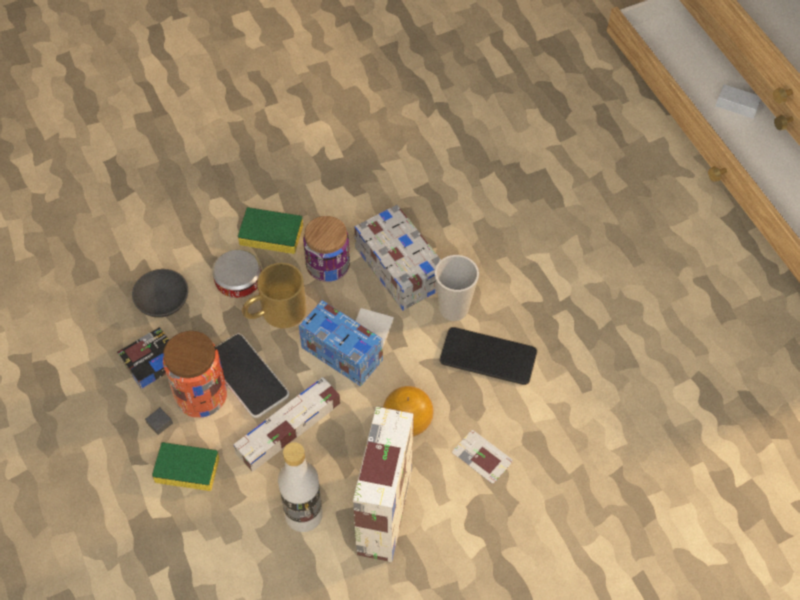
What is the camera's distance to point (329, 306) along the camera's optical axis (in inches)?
79.28

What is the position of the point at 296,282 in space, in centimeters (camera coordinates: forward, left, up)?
(207.7, 17.9, 3.0)

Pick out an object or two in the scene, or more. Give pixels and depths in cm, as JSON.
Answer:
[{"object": "jar", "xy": [326, 248], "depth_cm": 204.5}, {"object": "cup", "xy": [455, 278], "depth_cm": 207.1}]

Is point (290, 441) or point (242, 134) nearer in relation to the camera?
point (290, 441)

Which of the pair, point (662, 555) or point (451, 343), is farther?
point (451, 343)

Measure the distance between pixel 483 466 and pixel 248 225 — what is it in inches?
24.20

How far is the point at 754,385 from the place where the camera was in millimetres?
2024

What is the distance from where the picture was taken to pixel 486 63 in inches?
94.97

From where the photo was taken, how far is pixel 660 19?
2340mm

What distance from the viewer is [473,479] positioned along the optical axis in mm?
1930

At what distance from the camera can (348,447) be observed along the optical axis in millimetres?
1958

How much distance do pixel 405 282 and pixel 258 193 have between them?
0.371 metres

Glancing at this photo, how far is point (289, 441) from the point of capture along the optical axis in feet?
6.415

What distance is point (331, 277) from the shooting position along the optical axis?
6.934ft

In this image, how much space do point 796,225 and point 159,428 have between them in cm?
113.9

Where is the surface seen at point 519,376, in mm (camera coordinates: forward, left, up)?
(2021, -202, -129)

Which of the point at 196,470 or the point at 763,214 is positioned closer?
the point at 196,470

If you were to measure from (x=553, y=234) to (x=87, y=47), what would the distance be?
102.4cm
